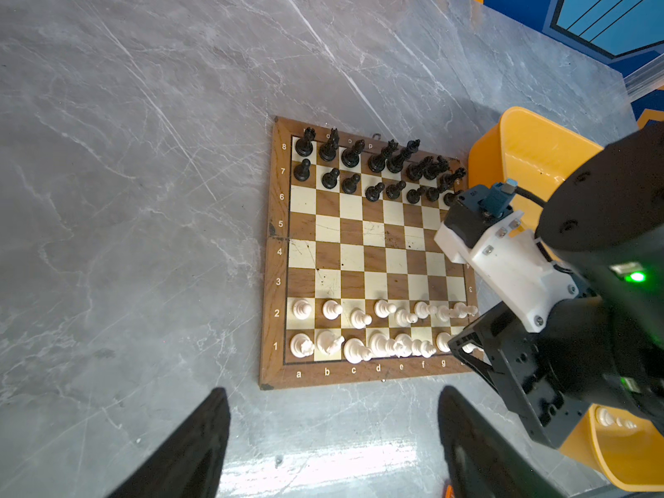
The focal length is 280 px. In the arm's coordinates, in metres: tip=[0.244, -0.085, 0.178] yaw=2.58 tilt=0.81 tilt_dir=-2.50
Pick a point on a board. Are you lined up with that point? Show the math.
Board: at (355, 251)
Spot straight below the gripper: (267, 360)
Error right in the picture: about 0.081 m
Error up in the picture: about 0.093 m
Picture right, in the arm's axes = (cos(yaw), sin(yaw)) = (cos(2.58), sin(2.58)) = (-0.846, 0.533)
Picture up, in the arm's axes = (-sin(yaw), cos(yaw)) = (-0.533, -0.846)
Move = error right * picture right + error up * picture up = 0.081 * (-0.846, 0.533) + 0.093 * (-0.533, -0.846) = (-0.118, -0.036) m
Goal = tip + move = (0.244, -0.085) + (-0.118, -0.036) = (0.126, -0.121) m
Distance to move = sqrt((-0.118)^2 + (-0.036)^2) = 0.123 m
Lined up (within 0.02 m)? 0.123 >= 0.02, so no
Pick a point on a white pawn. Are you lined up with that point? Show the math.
White pawn: at (382, 308)
Spot straight below the gripper: (267, 360)
Error right in the picture: about 0.105 m
Error up in the picture: about 0.040 m
Picture right, in the arm's axes = (cos(yaw), sin(yaw)) = (cos(2.58), sin(2.58)) = (-0.846, 0.533)
Picture up, in the arm's axes = (-sin(yaw), cos(yaw)) = (-0.533, -0.846)
Move = error right * picture right + error up * picture up = 0.105 * (-0.846, 0.533) + 0.040 * (-0.533, -0.846) = (-0.110, 0.022) m
Goal = tip + move = (0.244, -0.085) + (-0.110, 0.022) = (0.134, -0.063) m
Distance to move = sqrt((-0.110)^2 + 0.022^2) = 0.112 m
Lined up (within 0.02 m)? 0.112 >= 0.02, so no
